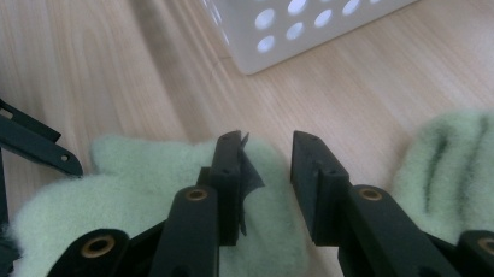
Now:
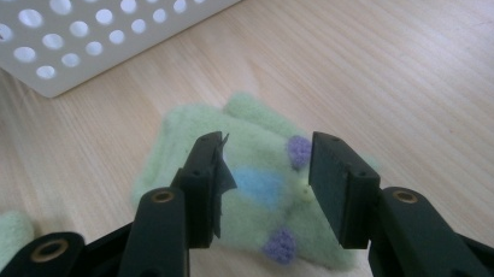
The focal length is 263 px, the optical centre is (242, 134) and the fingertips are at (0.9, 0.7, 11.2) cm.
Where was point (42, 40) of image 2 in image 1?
[289, 4]
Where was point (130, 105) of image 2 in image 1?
[348, 96]
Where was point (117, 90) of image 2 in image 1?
[327, 75]
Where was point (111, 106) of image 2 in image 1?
[322, 94]
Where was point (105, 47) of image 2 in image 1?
[332, 18]
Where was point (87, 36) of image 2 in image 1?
[328, 2]
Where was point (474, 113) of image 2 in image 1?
out of view
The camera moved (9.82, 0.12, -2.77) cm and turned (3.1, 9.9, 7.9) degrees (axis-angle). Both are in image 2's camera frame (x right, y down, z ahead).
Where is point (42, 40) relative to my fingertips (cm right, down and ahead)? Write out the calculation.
In image 1: (289, 4)
Lens distortion: small
Without the rotation = (289, 4) rotated by (-3.1, -9.9, -7.9) degrees = (226, 20)
Disparity in x = 226 - 42 = 184 px
Pixels from centre = 226 - 242 = -16 px
Depth = (focal length × move right - pixels from centre × move ahead) / disparity = (263 × 9.82 - (-16) × (-2.77)) / 184 = (2582.66 - 44.32) / 184 = 2538.34 / 184 = 13.8 cm
Right of the camera = (x - centre x) × depth / focal length = (42 - 242) × 13.8 / 263 = -10.5 cm
Down from the camera = (y - centre y) × depth / focal length = (40 - 134) × 13.8 / 263 = -4.9 cm
Offset = (right, down, depth) - fingertips = (-10.5, -4.9, 13.8) - (0.9, 0.7, 11.2) = (-11.4, -5.6, 2.6) cm
Between the fingers? no
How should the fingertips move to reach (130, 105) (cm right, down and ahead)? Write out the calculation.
In image 1: (348, 96)
Lens distortion: small
Without the rotation = (348, 96) rotated by (-3.1, -9.9, -7.9) degrees = (293, 102)
Disparity in x = 293 - 130 = 163 px
Pixels from centre = 293 - 242 = 51 px
Depth = (focal length × move right - pixels from centre × move ahead) / disparity = (263 × 9.82 - 51 × (-2.77)) / 163 = (2582.66 - (-141.27)) / 163 = 2723.93 / 163 = 16.7 cm
Right of the camera = (x - centre x) × depth / focal length = (130 - 242) × 16.7 / 263 = -7.1 cm
Down from the camera = (y - centre y) × depth / focal length = (105 - 134) × 16.7 / 263 = -1.8 cm
Offset = (right, down, depth) - fingertips = (-7.1, -1.8, 16.7) - (0.9, 0.7, 11.2) = (-8.0, -2.5, 5.5) cm
Between the fingers? no
